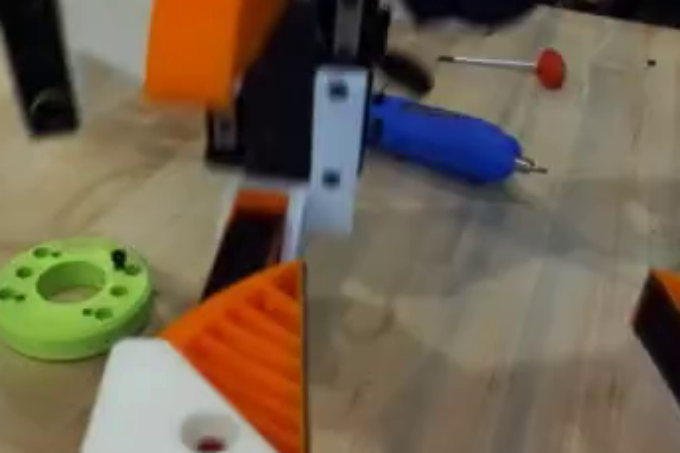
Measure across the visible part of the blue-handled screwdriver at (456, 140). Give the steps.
Real size ~ 4.5 cm
Edge pixels: (446, 174), (464, 116)
Size in the image = sqrt((464 - 446)**2 + (174 - 116)**2) = 61 px
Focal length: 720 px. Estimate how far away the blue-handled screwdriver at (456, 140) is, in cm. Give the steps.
Depth = focal length * real size / size in the image = 720 * 4.5 / 61 = 53.1 cm
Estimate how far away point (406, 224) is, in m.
0.505
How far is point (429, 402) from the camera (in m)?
0.377
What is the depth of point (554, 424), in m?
0.371
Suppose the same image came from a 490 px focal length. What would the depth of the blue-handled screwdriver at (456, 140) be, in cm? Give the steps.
Depth = focal length * real size / size in the image = 490 * 4.5 / 61 = 36.1 cm
